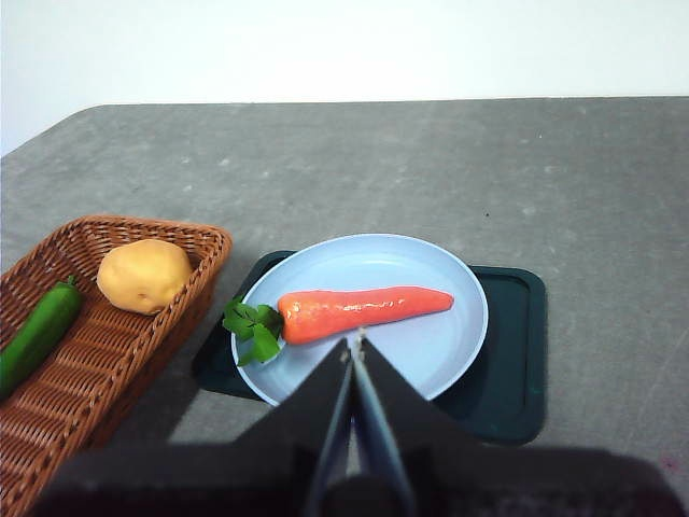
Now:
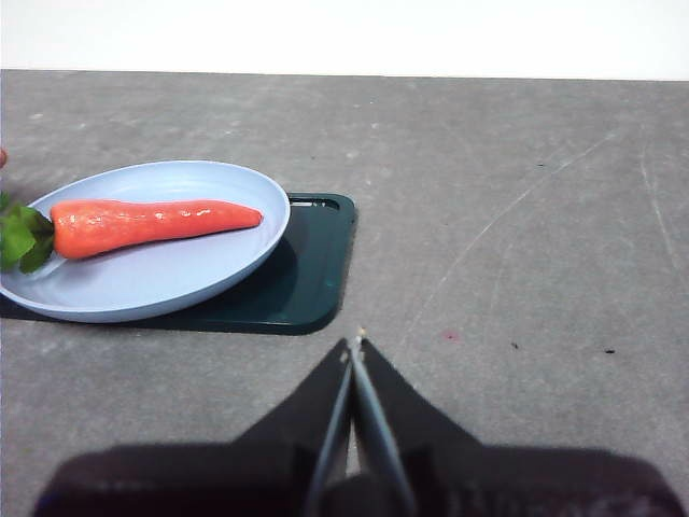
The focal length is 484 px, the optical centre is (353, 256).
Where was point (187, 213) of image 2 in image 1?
[389, 303]
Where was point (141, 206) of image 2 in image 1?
[348, 295]
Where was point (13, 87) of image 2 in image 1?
[196, 126]
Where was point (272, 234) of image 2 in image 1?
[470, 329]
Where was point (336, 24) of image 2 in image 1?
[500, 48]
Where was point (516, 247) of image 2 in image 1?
out of view
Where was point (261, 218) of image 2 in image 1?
[452, 301]
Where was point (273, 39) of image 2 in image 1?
[432, 66]
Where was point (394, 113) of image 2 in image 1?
[568, 151]
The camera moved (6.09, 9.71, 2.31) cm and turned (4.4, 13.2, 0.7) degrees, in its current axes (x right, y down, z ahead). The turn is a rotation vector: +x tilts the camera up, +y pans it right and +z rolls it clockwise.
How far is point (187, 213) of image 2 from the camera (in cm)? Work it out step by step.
Same point in image 1: (389, 303)
Lens distortion: small
Without the rotation = (389, 303) rotated by (-4.4, -13.2, -0.7) degrees = (277, 342)
Shift in y = 342 - 213 = 129 px
Pixels from centre = 342 - 256 = 86 px
Depth = (focal length × move down - pixels from centre × move ahead) / shift = (484 × 9.71 - 86 × 2.31) / 129 = (4699.64 - 198.66) / 129 = 4500.98 / 129 = 34.9 cm
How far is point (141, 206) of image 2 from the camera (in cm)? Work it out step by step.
Same point in image 1: (348, 295)
Lens distortion: small
Without the rotation = (348, 295) rotated by (-4.4, -13.2, -0.7) degrees = (234, 335)
Shift in y = 335 - 206 = 129 px
Pixels from centre = 335 - 256 = 79 px
Depth = (focal length × move down - pixels from centre × move ahead) / shift = (484 × 9.71 - 79 × 2.31) / 129 = (4699.64 - 182.49) / 129 = 4517.15 / 129 = 35.0 cm
